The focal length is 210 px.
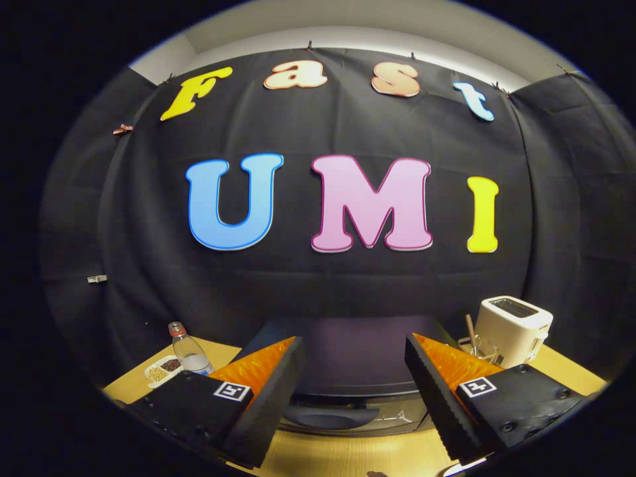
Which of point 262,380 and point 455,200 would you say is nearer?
point 262,380

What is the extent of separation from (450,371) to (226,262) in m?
0.63

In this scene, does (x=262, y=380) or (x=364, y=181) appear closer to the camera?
(x=262, y=380)

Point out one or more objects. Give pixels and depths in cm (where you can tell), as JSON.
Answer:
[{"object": "small wire holder", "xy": [474, 344]}, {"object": "curved handle", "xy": [330, 417]}, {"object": "toaster oven", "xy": [355, 361]}, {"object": "white pop-up toaster", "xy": [513, 328], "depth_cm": 28.5}, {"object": "wooden table", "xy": [350, 454]}, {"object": "clear bottle", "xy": [189, 351]}]

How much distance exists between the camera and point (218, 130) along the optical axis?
1.879 ft

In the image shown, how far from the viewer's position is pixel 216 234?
597 millimetres

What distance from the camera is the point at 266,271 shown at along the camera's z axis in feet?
1.96

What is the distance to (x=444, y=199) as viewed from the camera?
0.56 meters

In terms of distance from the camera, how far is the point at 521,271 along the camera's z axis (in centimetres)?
55.4

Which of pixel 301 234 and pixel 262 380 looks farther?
pixel 301 234

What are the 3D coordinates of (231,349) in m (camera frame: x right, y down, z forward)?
(-0.320, 0.428, 0.595)

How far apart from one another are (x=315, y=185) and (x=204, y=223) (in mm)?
368

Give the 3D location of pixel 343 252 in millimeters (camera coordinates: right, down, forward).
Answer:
(70, 45, 585)

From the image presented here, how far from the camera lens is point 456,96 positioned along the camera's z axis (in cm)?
52.9

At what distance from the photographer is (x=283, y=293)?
601 millimetres

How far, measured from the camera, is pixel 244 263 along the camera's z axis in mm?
600

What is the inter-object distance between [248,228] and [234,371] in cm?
53.6

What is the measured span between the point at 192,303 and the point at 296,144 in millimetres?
687
